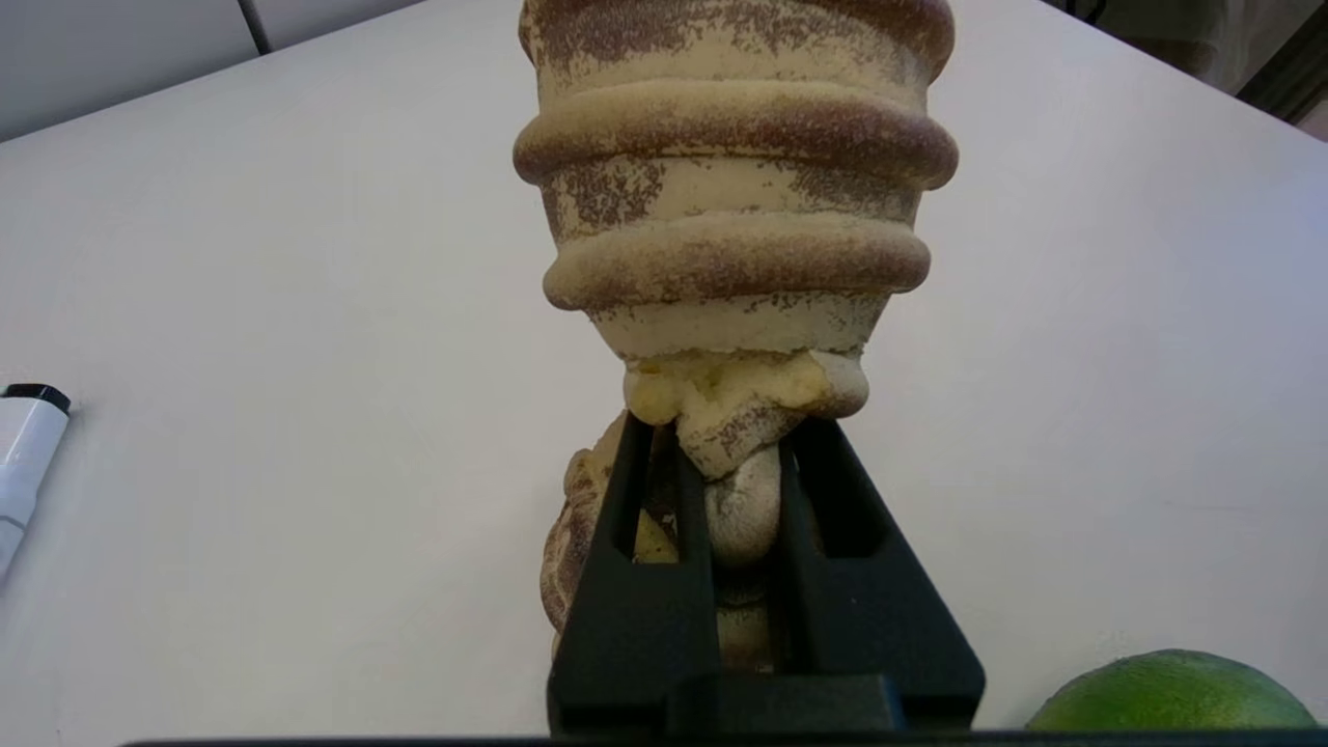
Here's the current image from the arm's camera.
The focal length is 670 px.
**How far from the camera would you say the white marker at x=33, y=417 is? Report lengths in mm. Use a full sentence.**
The z-distance from the camera to the white marker at x=33, y=417 is 176 mm.

